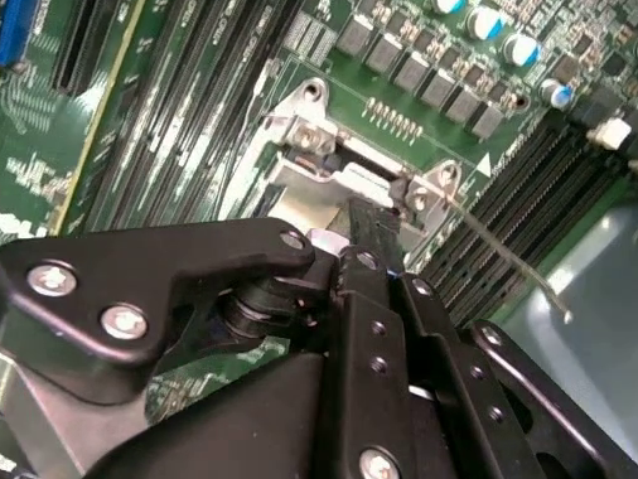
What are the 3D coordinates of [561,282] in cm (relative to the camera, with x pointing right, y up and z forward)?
(9.8, -1.8, 19.8)

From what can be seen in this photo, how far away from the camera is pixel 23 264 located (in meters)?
0.069

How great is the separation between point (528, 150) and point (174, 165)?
122 millimetres

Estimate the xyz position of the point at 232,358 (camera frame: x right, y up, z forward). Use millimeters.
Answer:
(-38, -53, 220)

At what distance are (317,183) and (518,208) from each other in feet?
0.255

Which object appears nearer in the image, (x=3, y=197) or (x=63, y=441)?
(x=63, y=441)

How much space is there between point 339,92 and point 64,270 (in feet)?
0.374

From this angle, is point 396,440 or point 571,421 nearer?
point 396,440

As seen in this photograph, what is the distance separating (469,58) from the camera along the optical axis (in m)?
0.159

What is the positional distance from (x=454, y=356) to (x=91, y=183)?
12.2 centimetres

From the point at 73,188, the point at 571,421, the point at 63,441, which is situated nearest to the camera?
the point at 63,441

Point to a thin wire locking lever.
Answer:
(510, 255)

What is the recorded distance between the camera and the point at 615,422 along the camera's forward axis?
0.152 metres

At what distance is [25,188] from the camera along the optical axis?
177 mm

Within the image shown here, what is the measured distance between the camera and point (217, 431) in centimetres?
6.5

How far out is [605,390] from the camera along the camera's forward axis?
0.160 metres

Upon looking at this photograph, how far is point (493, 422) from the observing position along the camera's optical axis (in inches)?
3.19

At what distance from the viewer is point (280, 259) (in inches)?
4.29
